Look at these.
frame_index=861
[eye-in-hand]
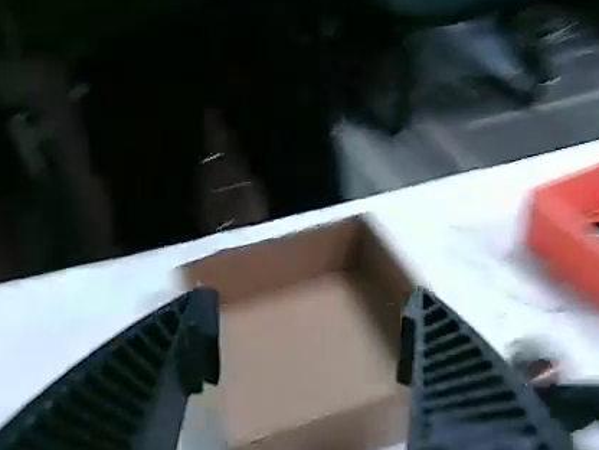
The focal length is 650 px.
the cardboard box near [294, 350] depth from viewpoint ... 45.3 cm.
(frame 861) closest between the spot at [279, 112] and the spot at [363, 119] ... The spot at [279, 112].
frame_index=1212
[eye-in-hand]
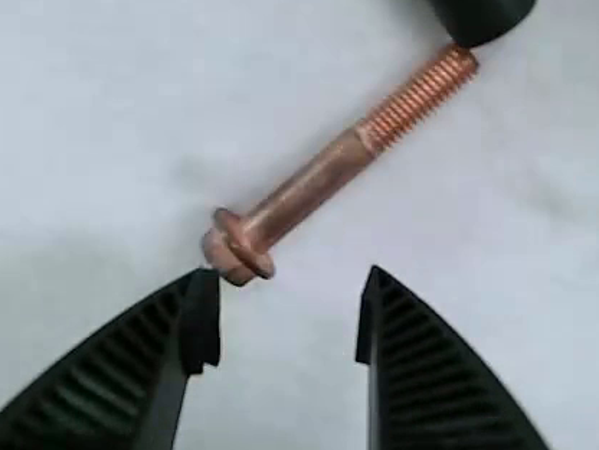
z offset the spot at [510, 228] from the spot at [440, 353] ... 6.2 cm.
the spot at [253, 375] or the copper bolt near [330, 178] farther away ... The spot at [253, 375].
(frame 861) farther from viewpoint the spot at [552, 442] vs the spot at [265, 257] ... The spot at [265, 257].
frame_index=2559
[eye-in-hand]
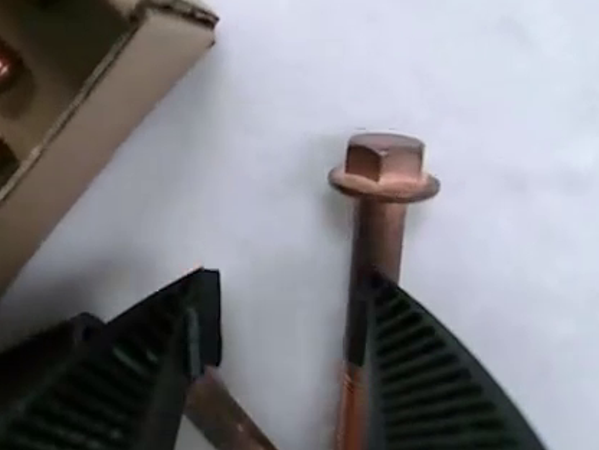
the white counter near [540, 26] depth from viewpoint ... 12.5 cm.
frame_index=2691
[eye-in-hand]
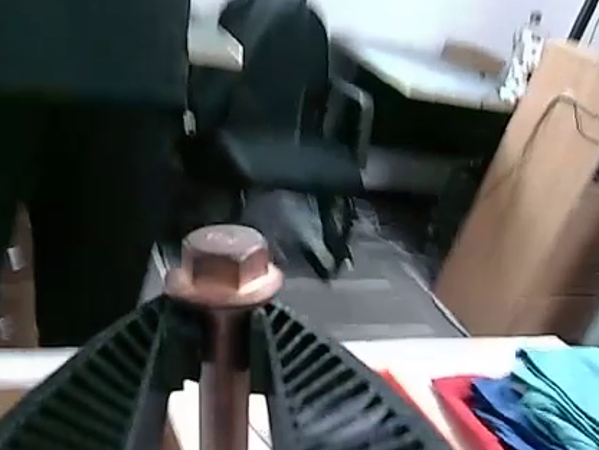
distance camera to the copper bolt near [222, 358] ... 13.1 cm.
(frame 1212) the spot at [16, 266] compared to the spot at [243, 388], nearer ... The spot at [16, 266].
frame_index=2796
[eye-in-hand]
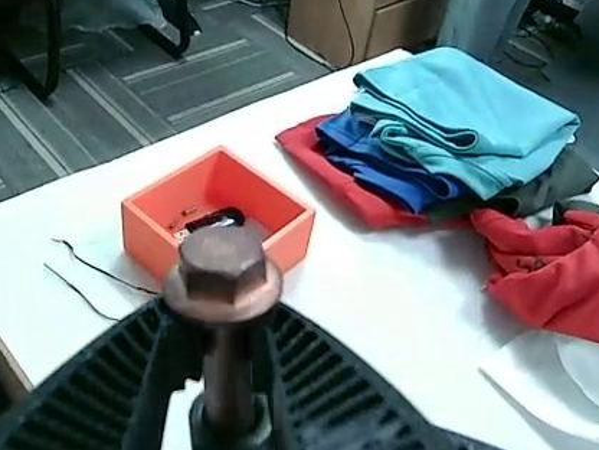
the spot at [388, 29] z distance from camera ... 184.4 cm.
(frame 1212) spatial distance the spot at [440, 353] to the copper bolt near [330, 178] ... 5.6 cm.
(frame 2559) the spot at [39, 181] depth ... 9.1 cm.
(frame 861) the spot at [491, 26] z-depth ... 210.2 cm.
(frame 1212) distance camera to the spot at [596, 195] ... 16.7 cm.
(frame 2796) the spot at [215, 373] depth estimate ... 13.0 cm.
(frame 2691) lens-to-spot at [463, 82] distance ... 198.6 cm.
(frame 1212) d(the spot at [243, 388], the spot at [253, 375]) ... 0.5 cm.
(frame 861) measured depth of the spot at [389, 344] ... 45.2 cm.
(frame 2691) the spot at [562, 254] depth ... 182.7 cm.
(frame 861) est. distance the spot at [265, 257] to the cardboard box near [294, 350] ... 7.0 cm.
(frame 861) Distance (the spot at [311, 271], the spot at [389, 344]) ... 8.4 cm.
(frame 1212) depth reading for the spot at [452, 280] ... 17.5 cm.
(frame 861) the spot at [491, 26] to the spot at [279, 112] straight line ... 142.4 cm.
